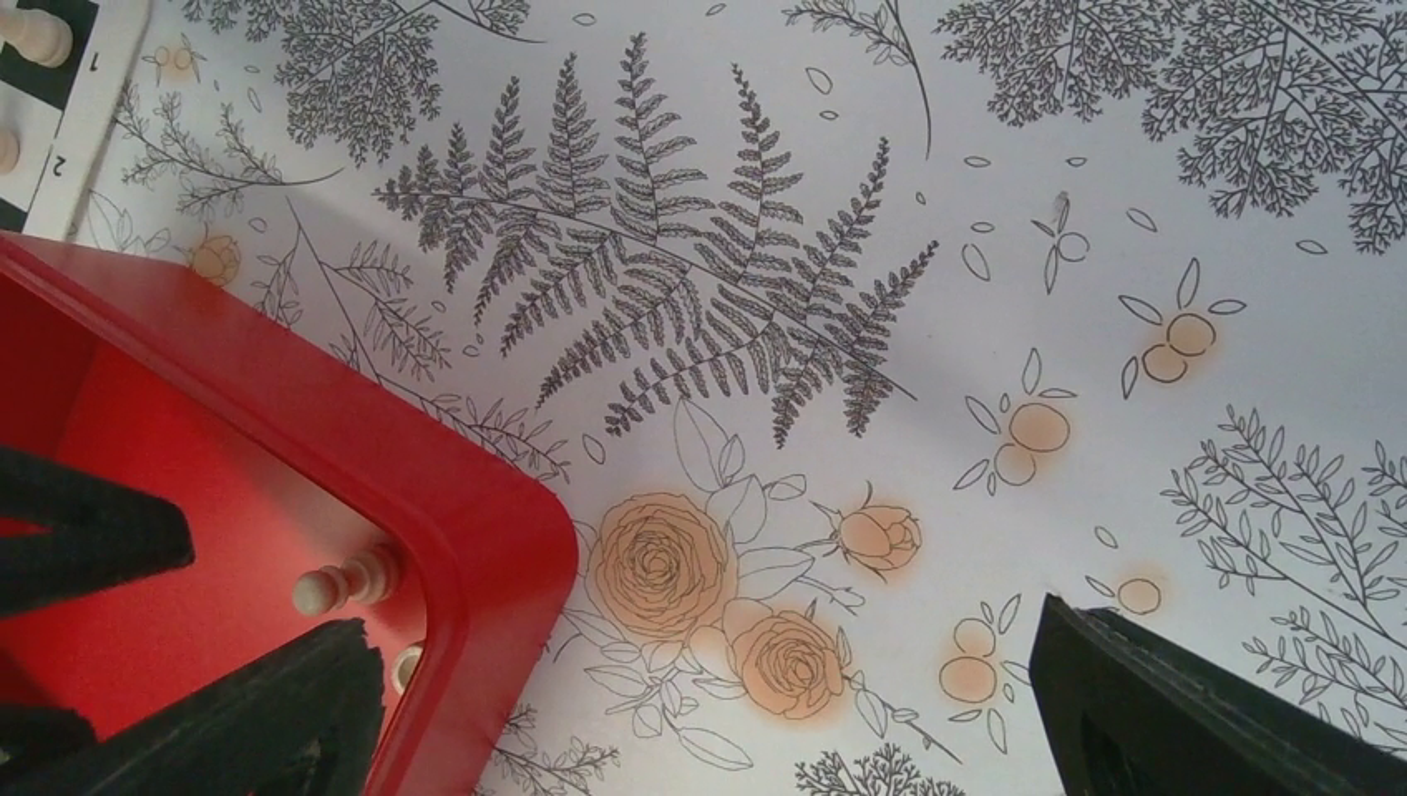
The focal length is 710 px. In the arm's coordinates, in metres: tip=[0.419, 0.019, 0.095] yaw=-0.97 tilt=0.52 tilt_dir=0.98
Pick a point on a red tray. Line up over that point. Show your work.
Red tray: pixel (309, 451)
Spot straight below the gripper: (798, 552)
Offset right in the picture ≈ -0.094 m
Offset up in the picture ≈ 0.027 m
Picture right, in the arm's axes = (cos(yaw), sin(yaw)) = (cos(-0.97), sin(-0.97)) = (0.565, -0.825)
Picture up, in the arm's axes = (-sin(yaw), cos(yaw)) = (0.825, 0.565)
Move = offset right × picture right + offset up × picture up = -0.094 × (0.565, -0.825) + 0.027 × (0.825, 0.565) = (-0.031, 0.093) m
New position = tip + move = (0.419, 0.019) + (-0.031, 0.093) = (0.388, 0.112) m
Length of the move = √((-0.031)² + 0.093²) = 0.098 m
Lined up before moving (within 0.02 m)? 0.098 ≥ 0.02, so no
